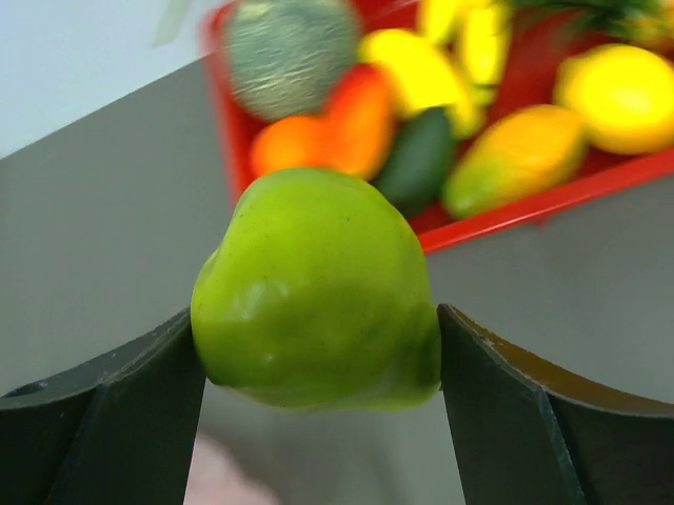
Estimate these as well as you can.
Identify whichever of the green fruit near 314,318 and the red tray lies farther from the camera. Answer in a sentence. Of the pair the green fruit near 314,318 and the red tray, the one farther out is the red tray.
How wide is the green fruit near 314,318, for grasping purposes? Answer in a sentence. In reality, the green fruit near 314,318 is 2.8 in wide.
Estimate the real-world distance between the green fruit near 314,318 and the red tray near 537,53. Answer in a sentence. Measured point to point, the green fruit near 314,318 and the red tray near 537,53 are 14.3 in apart.
